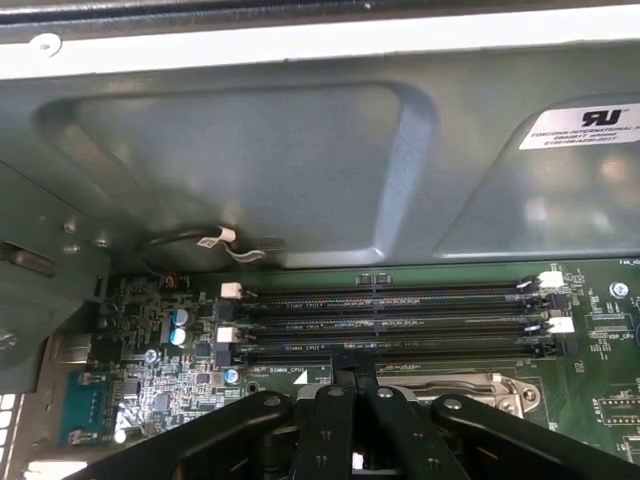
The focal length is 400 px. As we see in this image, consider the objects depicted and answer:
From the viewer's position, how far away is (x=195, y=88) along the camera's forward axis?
8.0 cm

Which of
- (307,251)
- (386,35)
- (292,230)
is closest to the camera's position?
(386,35)

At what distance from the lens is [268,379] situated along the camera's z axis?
0.607ft

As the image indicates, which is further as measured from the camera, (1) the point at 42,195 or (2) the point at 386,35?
(1) the point at 42,195

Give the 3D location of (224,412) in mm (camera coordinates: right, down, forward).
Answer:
(-25, 43, 100)

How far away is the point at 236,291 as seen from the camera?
18.0cm

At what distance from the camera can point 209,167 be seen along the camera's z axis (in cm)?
11.5

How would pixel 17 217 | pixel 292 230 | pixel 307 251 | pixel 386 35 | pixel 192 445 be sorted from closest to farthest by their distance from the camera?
pixel 386 35 → pixel 192 445 → pixel 17 217 → pixel 292 230 → pixel 307 251

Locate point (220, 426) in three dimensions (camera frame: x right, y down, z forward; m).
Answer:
(-0.024, 0.043, 0.094)

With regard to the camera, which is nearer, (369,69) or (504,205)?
(369,69)

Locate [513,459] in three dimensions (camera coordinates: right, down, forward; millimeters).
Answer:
(44, 49, 90)

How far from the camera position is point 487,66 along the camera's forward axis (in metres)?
0.074

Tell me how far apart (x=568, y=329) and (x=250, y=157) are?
0.151 m

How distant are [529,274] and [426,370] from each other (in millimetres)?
69

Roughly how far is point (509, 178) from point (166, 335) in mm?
166

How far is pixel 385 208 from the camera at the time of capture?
0.470 feet

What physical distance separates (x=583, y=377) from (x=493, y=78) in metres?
0.162

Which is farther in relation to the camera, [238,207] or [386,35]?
[238,207]

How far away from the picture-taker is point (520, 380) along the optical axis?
179 millimetres

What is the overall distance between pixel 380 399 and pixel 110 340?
0.451 ft

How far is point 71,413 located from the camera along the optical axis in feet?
0.572

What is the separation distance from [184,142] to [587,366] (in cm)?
19.4

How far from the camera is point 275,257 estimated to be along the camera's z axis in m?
0.194
